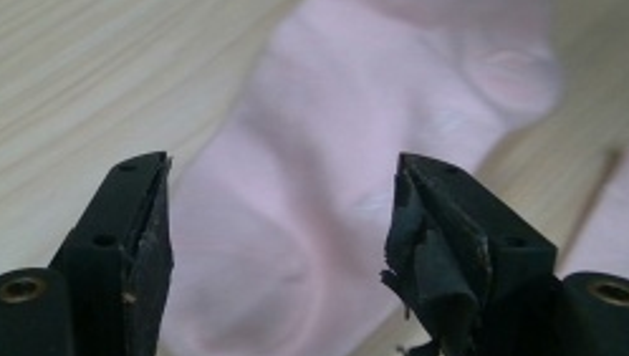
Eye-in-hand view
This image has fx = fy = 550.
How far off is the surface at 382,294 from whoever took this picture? approx. 16.5 centimeters
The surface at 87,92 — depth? approx. 18.0 centimeters
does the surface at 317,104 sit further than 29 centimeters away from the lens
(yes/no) no
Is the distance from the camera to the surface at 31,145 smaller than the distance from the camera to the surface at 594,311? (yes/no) no
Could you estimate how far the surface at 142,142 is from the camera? approx. 17.5 centimeters
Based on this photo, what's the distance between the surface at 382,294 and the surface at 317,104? approx. 6.3 centimeters
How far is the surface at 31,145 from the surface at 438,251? approx. 13.9 centimeters
